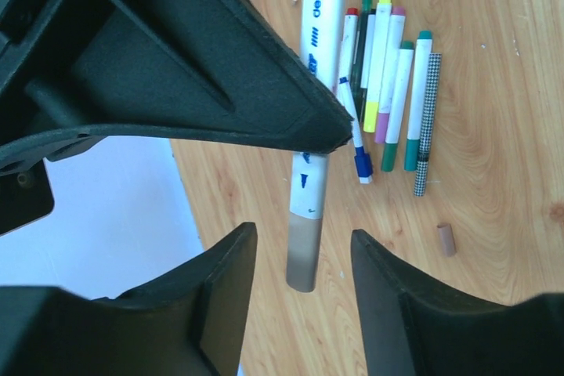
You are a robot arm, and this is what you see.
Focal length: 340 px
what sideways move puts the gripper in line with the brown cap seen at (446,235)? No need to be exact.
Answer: Right: 0.13 m.
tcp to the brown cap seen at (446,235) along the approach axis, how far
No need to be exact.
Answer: 0.09 m.
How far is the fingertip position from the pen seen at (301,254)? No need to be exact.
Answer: 0.03 m.
